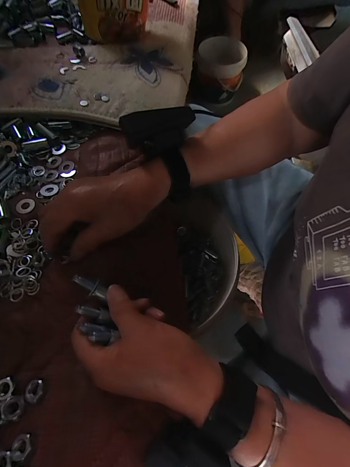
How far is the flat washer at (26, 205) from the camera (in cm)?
29.0
